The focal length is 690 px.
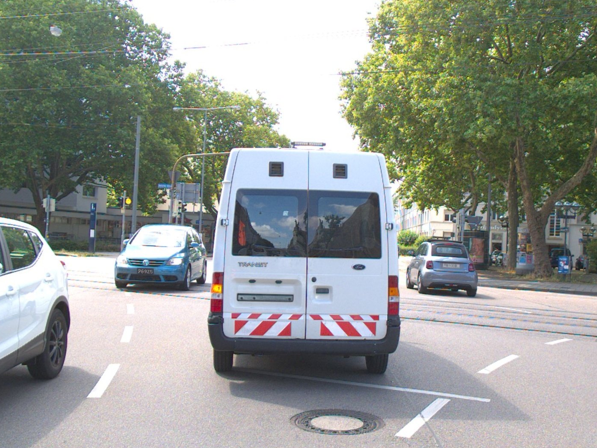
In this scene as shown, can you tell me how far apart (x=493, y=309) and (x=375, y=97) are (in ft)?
63.7

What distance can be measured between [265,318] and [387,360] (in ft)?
4.78

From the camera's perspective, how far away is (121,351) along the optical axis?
852 cm

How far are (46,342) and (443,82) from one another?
2710cm

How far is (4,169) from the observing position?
1952 inches

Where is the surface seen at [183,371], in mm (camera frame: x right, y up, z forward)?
(-1236, -1513, 7457)

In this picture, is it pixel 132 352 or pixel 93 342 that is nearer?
pixel 132 352

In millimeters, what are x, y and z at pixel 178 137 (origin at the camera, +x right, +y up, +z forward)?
(-9957, 6805, 57769)

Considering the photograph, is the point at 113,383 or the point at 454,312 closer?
the point at 113,383

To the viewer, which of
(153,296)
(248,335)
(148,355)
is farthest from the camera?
(153,296)

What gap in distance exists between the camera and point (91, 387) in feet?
21.9

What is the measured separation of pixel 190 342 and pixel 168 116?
51.2 m

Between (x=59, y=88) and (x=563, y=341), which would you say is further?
(x=59, y=88)

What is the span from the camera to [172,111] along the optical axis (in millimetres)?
56205

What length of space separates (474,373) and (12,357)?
476 centimetres

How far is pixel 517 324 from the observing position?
488 inches

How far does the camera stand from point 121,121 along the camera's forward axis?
60.4 meters

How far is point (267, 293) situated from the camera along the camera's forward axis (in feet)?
22.2

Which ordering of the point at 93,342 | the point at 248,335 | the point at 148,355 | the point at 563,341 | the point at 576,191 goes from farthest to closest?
the point at 576,191
the point at 563,341
the point at 93,342
the point at 148,355
the point at 248,335

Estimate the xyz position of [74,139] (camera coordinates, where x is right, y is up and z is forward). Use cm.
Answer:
(-1654, 597, 5185)

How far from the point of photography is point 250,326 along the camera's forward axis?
6.73 m

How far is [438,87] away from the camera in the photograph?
31.0 metres

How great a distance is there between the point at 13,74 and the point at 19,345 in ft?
150
